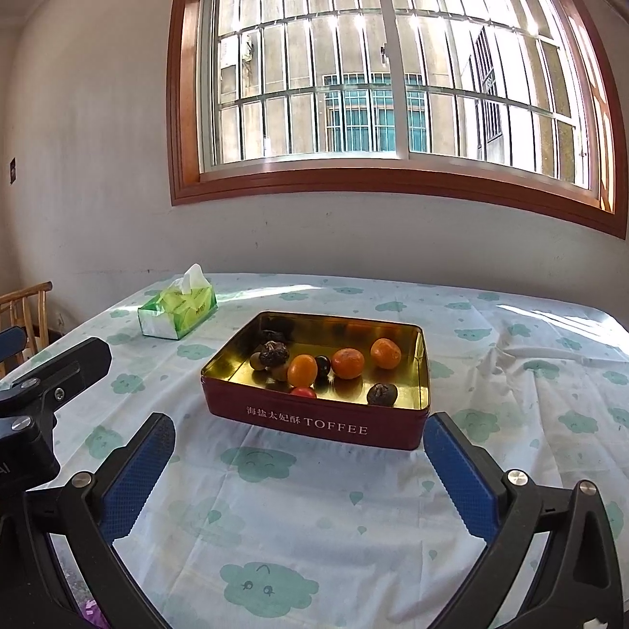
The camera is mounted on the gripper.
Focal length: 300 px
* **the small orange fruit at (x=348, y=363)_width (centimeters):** 4.0
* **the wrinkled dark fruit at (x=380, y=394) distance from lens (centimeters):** 30.9
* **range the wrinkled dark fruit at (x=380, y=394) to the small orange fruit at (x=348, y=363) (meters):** 0.060
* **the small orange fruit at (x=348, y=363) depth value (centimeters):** 35.4
